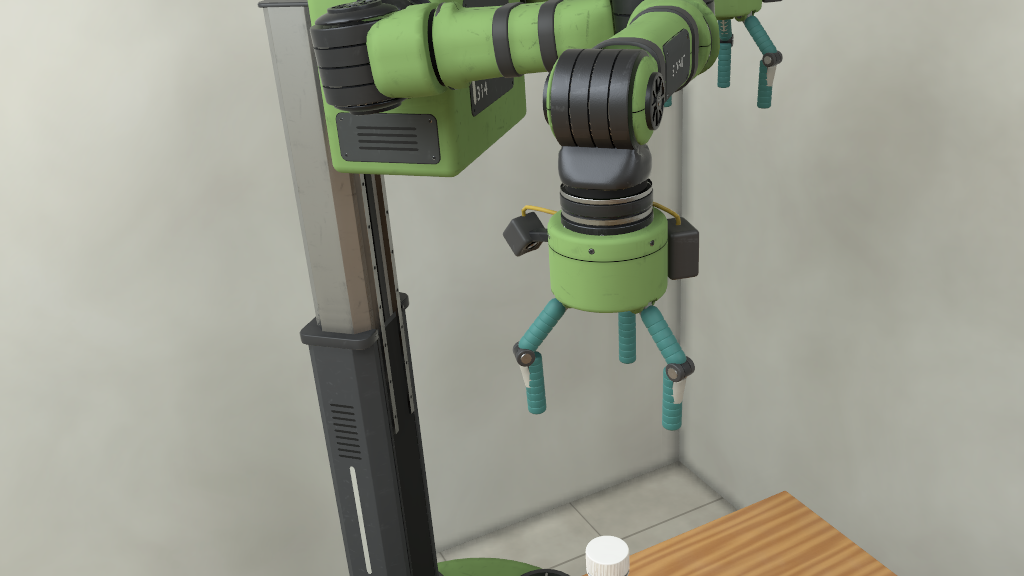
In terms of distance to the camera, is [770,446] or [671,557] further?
[770,446]

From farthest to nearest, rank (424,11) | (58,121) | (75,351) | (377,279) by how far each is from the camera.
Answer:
(75,351), (58,121), (377,279), (424,11)

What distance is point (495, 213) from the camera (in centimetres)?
193.0

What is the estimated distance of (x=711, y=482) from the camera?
232.6cm

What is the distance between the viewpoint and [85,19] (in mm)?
1469

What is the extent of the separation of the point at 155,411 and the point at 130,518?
230mm

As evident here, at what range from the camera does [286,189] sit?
1712mm

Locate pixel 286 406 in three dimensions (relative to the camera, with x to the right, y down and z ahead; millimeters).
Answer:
(-451, 237, 1867)

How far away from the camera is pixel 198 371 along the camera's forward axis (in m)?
1.758

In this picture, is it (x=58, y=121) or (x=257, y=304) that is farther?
(x=257, y=304)

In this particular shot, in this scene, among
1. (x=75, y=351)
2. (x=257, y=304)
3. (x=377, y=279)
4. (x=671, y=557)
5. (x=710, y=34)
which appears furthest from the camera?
(x=257, y=304)

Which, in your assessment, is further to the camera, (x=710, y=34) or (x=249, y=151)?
(x=249, y=151)

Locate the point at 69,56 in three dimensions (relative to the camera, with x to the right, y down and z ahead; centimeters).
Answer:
(-70.0, -36.6, 147.7)

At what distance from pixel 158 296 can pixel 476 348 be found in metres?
0.669

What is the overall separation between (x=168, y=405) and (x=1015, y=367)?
1.460 m

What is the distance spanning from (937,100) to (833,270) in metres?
0.400

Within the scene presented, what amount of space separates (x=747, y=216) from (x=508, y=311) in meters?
0.543

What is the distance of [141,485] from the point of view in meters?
1.786

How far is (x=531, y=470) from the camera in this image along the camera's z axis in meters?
2.222

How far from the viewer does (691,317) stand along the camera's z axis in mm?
2225

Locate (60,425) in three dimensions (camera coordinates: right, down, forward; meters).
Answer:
(-0.810, 0.247, 1.675)

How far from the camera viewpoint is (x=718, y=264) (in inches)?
81.70

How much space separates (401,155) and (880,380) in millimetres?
1079
